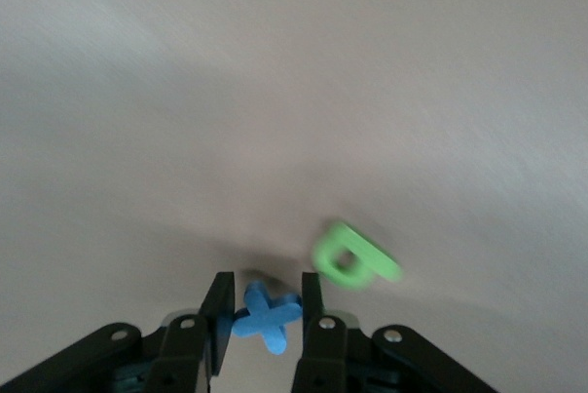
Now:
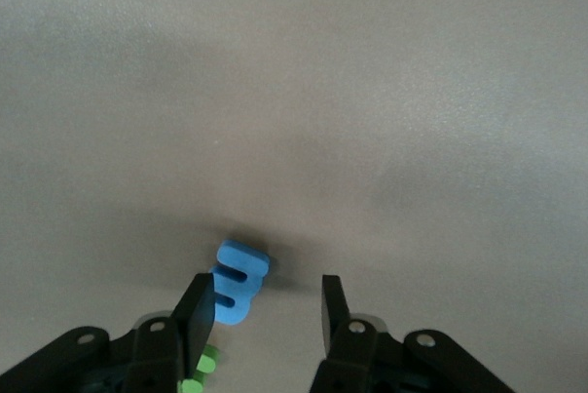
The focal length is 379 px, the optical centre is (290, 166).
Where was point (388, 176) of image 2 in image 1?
[570, 308]
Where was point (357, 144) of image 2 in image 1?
[539, 276]
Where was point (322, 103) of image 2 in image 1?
[506, 236]
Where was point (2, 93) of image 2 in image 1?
[203, 220]
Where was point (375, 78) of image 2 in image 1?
[559, 213]
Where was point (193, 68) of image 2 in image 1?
[383, 202]
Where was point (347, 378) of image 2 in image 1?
on the gripper
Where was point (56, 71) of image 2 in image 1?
[255, 202]
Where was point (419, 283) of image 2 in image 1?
out of view
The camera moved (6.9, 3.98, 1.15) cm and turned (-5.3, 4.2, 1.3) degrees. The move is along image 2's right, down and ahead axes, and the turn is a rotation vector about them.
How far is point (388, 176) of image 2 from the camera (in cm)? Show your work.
In image 1: (570, 308)
Lens distortion: small
Corrected for the turn = (570, 308) rotated by (5.3, -4.2, -1.3) degrees = (525, 258)
Parallax in x = 525 − 388 = 137 px
Pixels from centre = 525 − 290 = 235 px
Depth = (focal length × move right − pixels from centre × move ahead) ÷ parallax = (379 × 6.9 − 235 × 1.15) ÷ 137 = (2615.1 − 270.25) ÷ 137 = 2344.85 ÷ 137 = 17.1 cm
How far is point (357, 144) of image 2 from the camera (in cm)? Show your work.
In image 1: (539, 276)
Lens distortion: small
Corrected for the turn = (539, 276) rotated by (5.3, -4.2, -1.3) degrees = (498, 230)
Parallax in x = 498 − 357 = 141 px
Pixels from centre = 498 − 290 = 208 px
Depth = (focal length × move right − pixels from centre × move ahead) ÷ parallax = (379 × 6.9 − 208 × 1.15) ÷ 141 = (2615.1 − 239.2) ÷ 141 = 2375.9 ÷ 141 = 16.9 cm
